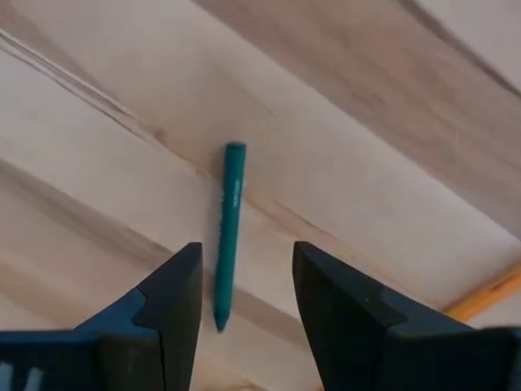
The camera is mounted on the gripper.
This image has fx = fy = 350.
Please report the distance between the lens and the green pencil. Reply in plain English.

The green pencil sits about 14.9 cm away.

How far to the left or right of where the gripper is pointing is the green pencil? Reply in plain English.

0.6 cm left.

